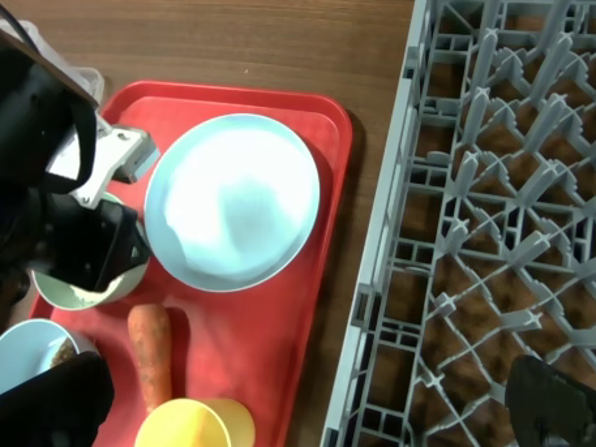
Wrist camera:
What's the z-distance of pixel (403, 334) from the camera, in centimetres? approx. 35.4 cm
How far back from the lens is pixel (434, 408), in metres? approx. 0.339 m
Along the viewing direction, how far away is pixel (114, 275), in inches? approx. 12.1 in
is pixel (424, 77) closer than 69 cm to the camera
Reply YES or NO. YES
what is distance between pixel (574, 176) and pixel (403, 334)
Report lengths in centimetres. approx. 19.2 cm
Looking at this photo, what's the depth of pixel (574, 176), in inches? approx. 13.4 in
